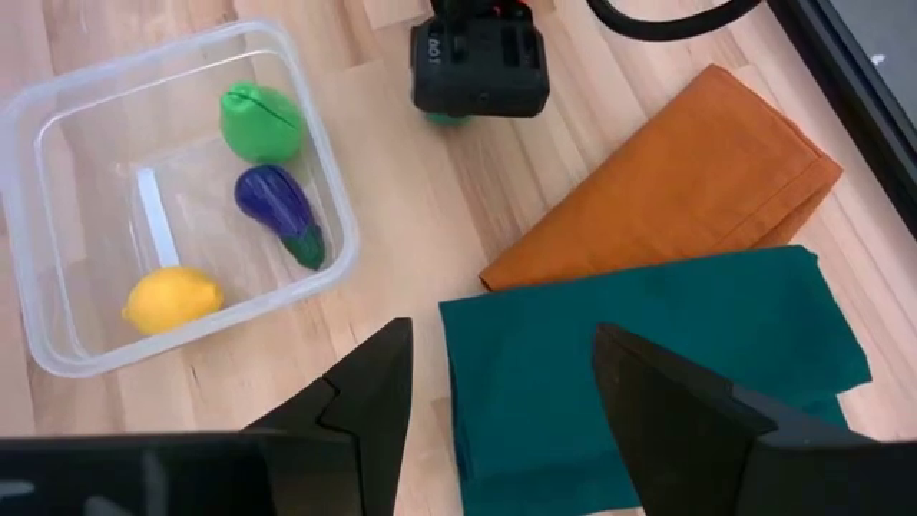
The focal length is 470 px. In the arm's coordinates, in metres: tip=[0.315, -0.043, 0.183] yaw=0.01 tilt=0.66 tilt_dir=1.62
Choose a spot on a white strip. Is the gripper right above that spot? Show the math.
White strip: pixel (164, 242)
Going straight down, the gripper lands at: (480, 380)
Offset right in the image ~ -0.208 m
Offset up in the image ~ 0.087 m
Image right, in the arm's axes = (cos(yaw), sin(yaw)) = (cos(0.01), sin(0.01)) = (1.000, 0.010)
Image up, in the arm's axes = (-sin(yaw), cos(yaw)) = (-0.010, 1.000)
Move = offset right * image right + offset up * image up = -0.208 * (1.000, 0.010) + 0.087 * (-0.010, 1.000) = (-0.209, 0.085) m
Goal = tip + move = (0.315, -0.043) + (-0.209, 0.085) = (0.106, 0.042) m
Distance to move = sqrt((-0.209)**2 + 0.085**2) = 0.226 m
Lined up (within 0.02 m)? 0.226 >= 0.02, so no
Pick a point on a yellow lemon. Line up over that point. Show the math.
Yellow lemon: pixel (176, 295)
Going straight down, the gripper lands at: (480, 380)
Offset right in the image ~ -0.169 m
Offset up in the image ~ 0.043 m
Image right, in the arm's axes = (cos(yaw), sin(yaw)) = (cos(0.01), sin(0.01)) = (1.000, 0.010)
Image up, in the arm's axes = (-sin(yaw), cos(yaw)) = (-0.010, 1.000)
Move = offset right * image right + offset up * image up = -0.169 * (1.000, 0.010) + 0.043 * (-0.010, 1.000) = (-0.169, 0.041) m
Goal = tip + move = (0.315, -0.043) + (-0.169, 0.041) = (0.146, -0.002) m
Distance to move = sqrt((-0.169)**2 + 0.041**2) = 0.174 m
Lined up already (within 0.02 m)? 0.174 >= 0.02, so no
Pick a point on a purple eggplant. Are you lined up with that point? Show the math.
Purple eggplant: pixel (272, 201)
Going straight down, the gripper lands at: (480, 380)
Offset right in the image ~ -0.124 m
Offset up in the image ~ 0.102 m
Image right, in the arm's axes = (cos(yaw), sin(yaw)) = (cos(0.01), sin(0.01)) = (1.000, 0.010)
Image up, in the arm's axes = (-sin(yaw), cos(yaw)) = (-0.010, 1.000)
Move = offset right * image right + offset up * image up = -0.124 * (1.000, 0.010) + 0.102 * (-0.010, 1.000) = (-0.125, 0.101) m
Goal = tip + move = (0.315, -0.043) + (-0.125, 0.101) = (0.190, 0.058) m
Distance to move = sqrt((-0.125)**2 + 0.101**2) = 0.161 m
Lined up (within 0.02 m)? 0.161 >= 0.02, so no
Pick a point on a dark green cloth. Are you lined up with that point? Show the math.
Dark green cloth: pixel (737, 308)
Going straight down, the gripper lands at: (480, 380)
Offset right in the image ~ 0.156 m
Offset up in the image ~ 0.042 m
Image right, in the arm's axes = (cos(yaw), sin(yaw)) = (cos(0.01), sin(0.01)) = (1.000, 0.010)
Image up, in the arm's axes = (-sin(yaw), cos(yaw)) = (-0.010, 1.000)
Move = offset right * image right + offset up * image up = 0.156 * (1.000, 0.010) + 0.042 * (-0.010, 1.000) = (0.156, 0.044) m
Goal = tip + move = (0.315, -0.043) + (0.156, 0.044) = (0.471, 0.001) m
Distance to move = sqrt(0.156**2 + 0.044**2) = 0.162 m
Lined up (within 0.02 m)? 0.162 >= 0.02, so no
